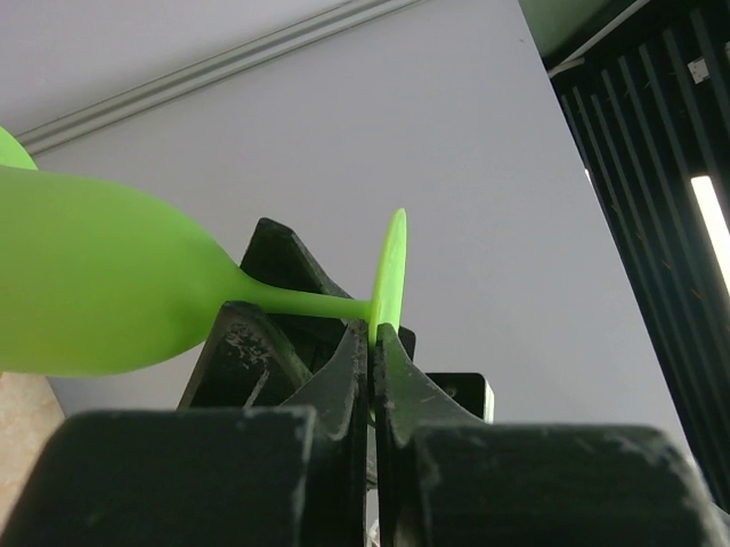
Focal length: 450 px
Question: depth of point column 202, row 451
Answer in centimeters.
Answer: About 3.2 centimeters.

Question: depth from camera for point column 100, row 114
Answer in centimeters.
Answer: About 70.4 centimeters.

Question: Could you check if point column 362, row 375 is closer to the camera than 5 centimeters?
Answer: Nope.

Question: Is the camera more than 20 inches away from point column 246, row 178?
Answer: Yep.

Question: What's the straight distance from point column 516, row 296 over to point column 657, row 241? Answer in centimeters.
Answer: About 188.6 centimeters.

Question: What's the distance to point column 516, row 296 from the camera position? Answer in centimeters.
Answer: About 73.4 centimeters.

